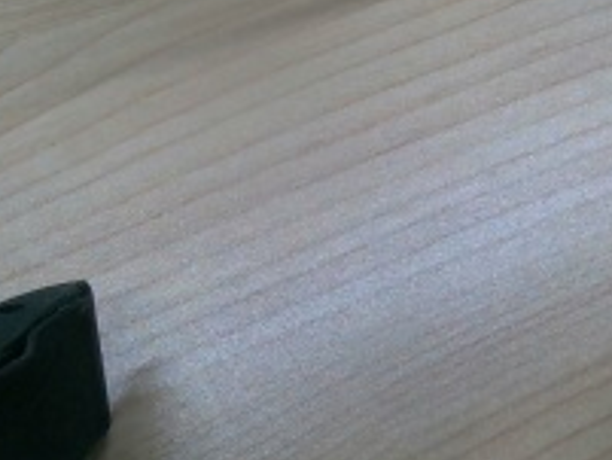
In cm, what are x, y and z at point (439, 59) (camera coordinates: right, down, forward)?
(2.6, -3.3, 12.9)

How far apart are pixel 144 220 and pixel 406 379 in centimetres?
5.2

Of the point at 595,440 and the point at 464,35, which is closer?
the point at 595,440

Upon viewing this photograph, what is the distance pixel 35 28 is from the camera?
140 millimetres

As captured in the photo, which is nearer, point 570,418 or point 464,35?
point 570,418

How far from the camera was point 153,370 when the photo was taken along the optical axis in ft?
0.334

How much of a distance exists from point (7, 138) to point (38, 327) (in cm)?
6.4

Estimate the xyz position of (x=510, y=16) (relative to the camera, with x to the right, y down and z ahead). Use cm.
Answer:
(4.2, -4.3, 13.4)

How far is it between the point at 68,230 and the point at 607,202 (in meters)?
0.092

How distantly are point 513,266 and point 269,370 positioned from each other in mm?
43

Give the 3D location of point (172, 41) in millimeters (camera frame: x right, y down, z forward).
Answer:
(-26, -37, 136)

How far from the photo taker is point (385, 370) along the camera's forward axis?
0.099 metres

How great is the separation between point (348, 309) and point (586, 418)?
0.129 ft

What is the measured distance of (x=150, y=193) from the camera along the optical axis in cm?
11.8

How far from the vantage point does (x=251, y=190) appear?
11.7 cm

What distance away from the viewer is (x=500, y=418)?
94 mm

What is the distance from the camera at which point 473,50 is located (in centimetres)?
13.0

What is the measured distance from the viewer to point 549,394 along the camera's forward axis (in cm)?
9.5

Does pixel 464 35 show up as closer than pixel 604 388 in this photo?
No

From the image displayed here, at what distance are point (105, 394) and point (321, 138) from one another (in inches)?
2.25

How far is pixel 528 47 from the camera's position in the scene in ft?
0.423
